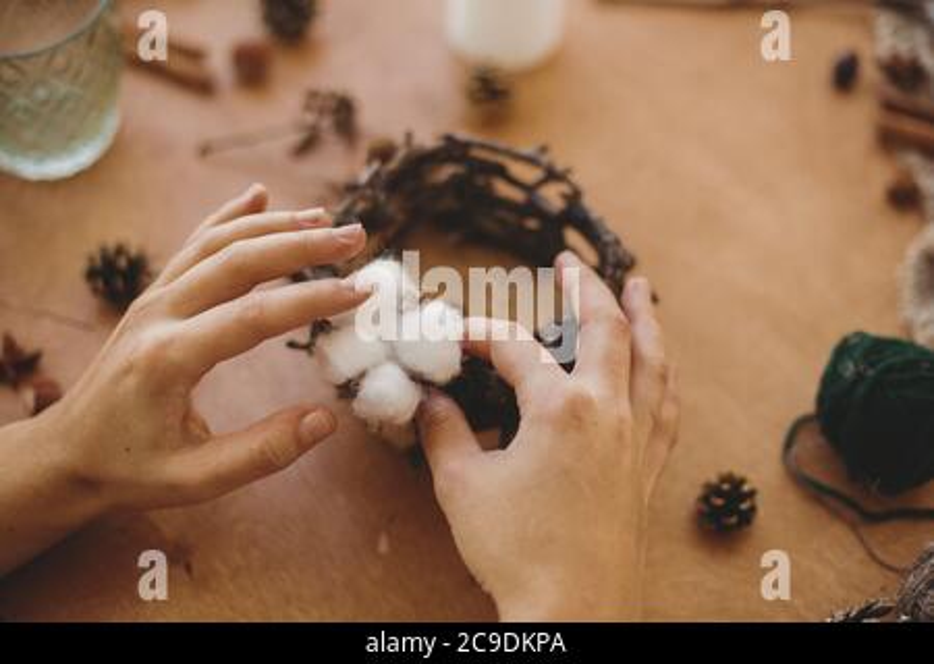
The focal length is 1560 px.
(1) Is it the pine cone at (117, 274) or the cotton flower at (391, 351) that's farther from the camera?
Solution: The pine cone
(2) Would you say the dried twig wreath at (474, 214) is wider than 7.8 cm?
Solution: Yes
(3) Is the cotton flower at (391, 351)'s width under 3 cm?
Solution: No
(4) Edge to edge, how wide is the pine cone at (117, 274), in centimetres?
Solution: 2.9 cm
